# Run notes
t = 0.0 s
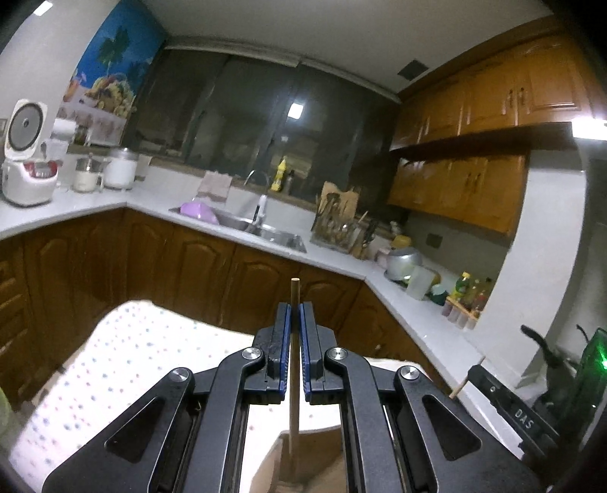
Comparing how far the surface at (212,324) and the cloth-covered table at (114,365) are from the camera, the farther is the surface at (212,324).
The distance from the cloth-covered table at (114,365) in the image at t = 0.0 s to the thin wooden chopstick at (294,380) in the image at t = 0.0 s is 0.36 m.
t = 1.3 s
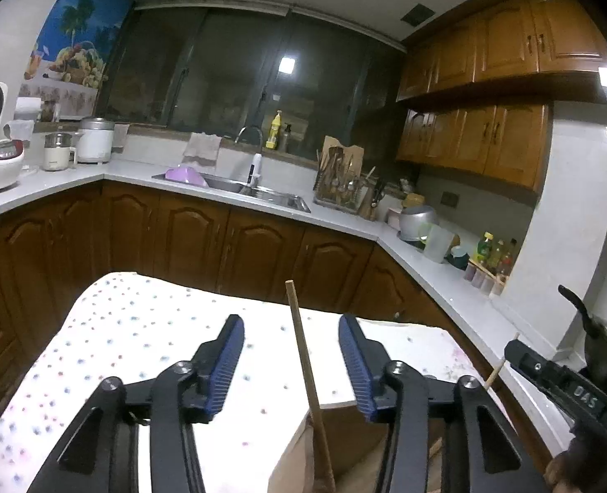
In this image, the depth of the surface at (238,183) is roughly 1.50 m.
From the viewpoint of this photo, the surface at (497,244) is 0.98 m away.
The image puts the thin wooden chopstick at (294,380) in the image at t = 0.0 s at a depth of 0.11 m.
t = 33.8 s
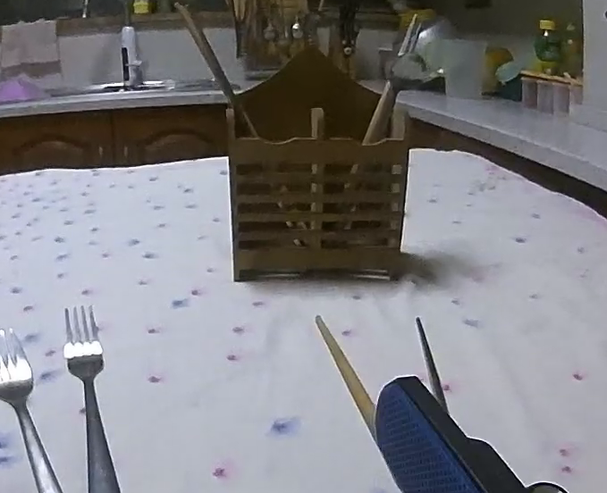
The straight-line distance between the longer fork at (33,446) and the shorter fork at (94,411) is 0.04 m.
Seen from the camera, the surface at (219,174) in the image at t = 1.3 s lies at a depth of 1.54 m.
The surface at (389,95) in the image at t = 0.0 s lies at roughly 1.60 m from the camera.
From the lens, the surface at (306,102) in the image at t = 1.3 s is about 1.61 m away.
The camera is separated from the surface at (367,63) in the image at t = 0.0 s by 1.32 m.
